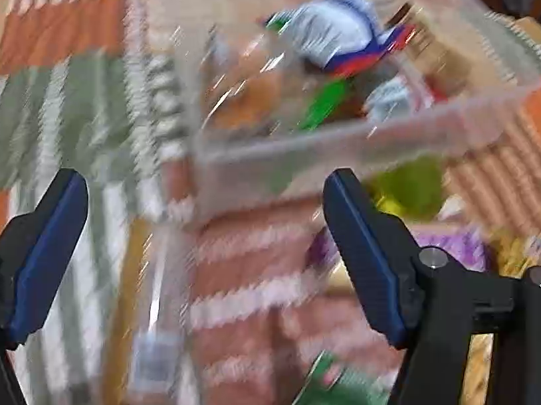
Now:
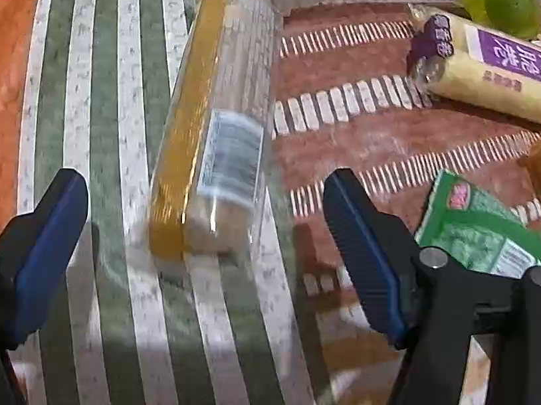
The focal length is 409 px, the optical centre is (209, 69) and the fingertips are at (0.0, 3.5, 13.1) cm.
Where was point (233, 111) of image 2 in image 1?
[152, 330]
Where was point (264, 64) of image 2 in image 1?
[175, 290]
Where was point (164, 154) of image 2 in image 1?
[109, 352]
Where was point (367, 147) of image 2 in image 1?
[263, 334]
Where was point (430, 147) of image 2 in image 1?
[316, 332]
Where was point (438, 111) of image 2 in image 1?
[325, 302]
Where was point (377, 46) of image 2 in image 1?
[280, 248]
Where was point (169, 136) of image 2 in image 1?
[110, 343]
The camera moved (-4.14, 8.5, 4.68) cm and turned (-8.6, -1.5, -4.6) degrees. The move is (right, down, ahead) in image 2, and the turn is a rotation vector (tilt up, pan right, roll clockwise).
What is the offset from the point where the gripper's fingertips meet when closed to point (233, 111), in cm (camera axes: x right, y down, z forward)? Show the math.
Match in image 1: (152, 330)
Lens distortion: too large to triangulate
Depth ≈ 14.2 cm
Right of the camera = (x - centre x) · depth / focal length = (233 - 209) · 14.2 / 409 = 0.8 cm
Down from the camera = (y - centre y) · depth / focal length = (111 - 69) · 14.2 / 409 = 1.5 cm
From the fingertips = (right, down, depth) - fingertips = (0.8, 1.5, 14.2) - (0.0, 3.5, 13.1) = (0.8, -2.0, 1.1) cm
Would closing now pinch that exact spot? no
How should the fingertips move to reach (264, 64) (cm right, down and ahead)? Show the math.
Match in image 1: (175, 290)
Lens distortion: too large to triangulate
Depth ≈ 15.7 cm
Right of the camera = (x - centre x) · depth / focal length = (264 - 209) · 15.7 / 409 = 2.1 cm
Down from the camera = (y - centre y) · depth / focal length = (64 - 69) · 15.7 / 409 = -0.2 cm
From the fingertips = (right, down, depth) - fingertips = (2.1, -0.2, 15.7) - (0.0, 3.5, 13.1) = (2.1, -3.7, 2.6) cm
Would closing now pinch that exact spot? no
